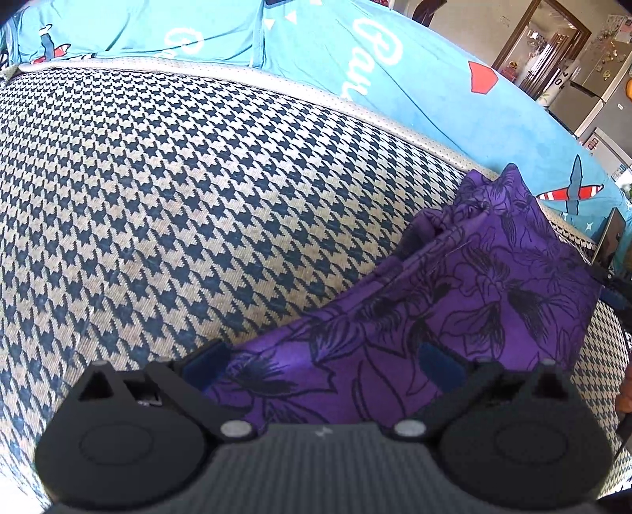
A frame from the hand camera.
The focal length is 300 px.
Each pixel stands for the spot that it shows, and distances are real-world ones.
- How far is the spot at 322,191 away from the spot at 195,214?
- around 12.1 centimeters
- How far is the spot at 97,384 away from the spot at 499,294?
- around 28.6 centimeters
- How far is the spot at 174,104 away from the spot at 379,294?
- around 32.3 centimeters
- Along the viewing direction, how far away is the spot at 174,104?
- around 28.4 centimeters
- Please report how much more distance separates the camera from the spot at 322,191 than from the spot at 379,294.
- around 6.4 centimeters
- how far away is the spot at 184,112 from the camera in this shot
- around 28.1 centimeters
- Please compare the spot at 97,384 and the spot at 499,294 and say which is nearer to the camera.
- the spot at 97,384
